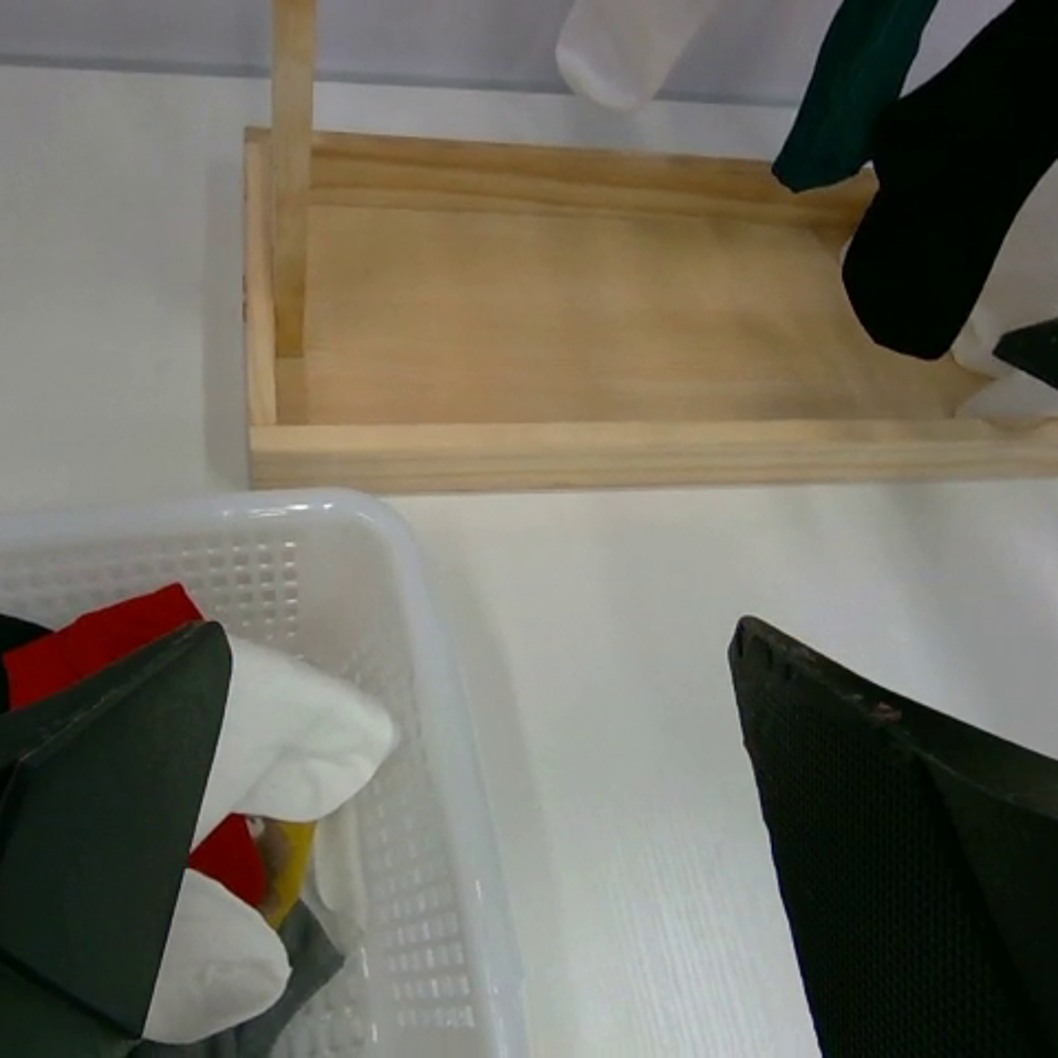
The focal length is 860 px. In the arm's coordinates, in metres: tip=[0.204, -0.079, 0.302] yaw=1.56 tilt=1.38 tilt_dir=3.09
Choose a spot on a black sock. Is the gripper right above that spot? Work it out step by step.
Black sock: at (962, 153)
Going straight down, the gripper lands at: (366, 859)
Gap right in the image ≈ 0.275 m
Gap up in the image ≈ 0.328 m
Image right, in the arm's axes = (cos(yaw), sin(yaw)) = (cos(1.56), sin(1.56)) = (0.011, 1.000)
Image up, in the arm's axes = (-sin(yaw), cos(yaw)) = (-1.000, 0.011)
Move = gap right × image right + gap up × image up = 0.275 × (0.011, 1.000) + 0.328 × (-1.000, 0.011) = (-0.325, 0.279) m
Target = tip + move = (0.204, -0.079) + (-0.325, 0.279) = (-0.121, 0.200) m
Length of the move = √((-0.325)² + 0.279²) = 0.428 m
Lined up (within 0.02 m)? 0.428 ≥ 0.02, so no
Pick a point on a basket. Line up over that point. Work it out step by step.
Basket: at (314, 574)
Going straight down, the gripper lands at: (366, 859)
Gap right in the image ≈ -0.033 m
Gap up in the image ≈ 0.117 m
Image right, in the arm's axes = (cos(yaw), sin(yaw)) = (cos(1.56), sin(1.56)) = (0.011, 1.000)
Image up, in the arm's axes = (-sin(yaw), cos(yaw)) = (-1.000, 0.011)
Move = gap right × image right + gap up × image up = -0.033 × (0.011, 1.000) + 0.117 × (-1.000, 0.011) = (-0.117, -0.032) m
Target = tip + move = (0.204, -0.079) + (-0.117, -0.032) = (0.087, -0.111) m
Length of the move = √((-0.117)² + (-0.032)²) = 0.121 m
Lined up before moving (within 0.02 m)? 0.121 ≥ 0.02, so no
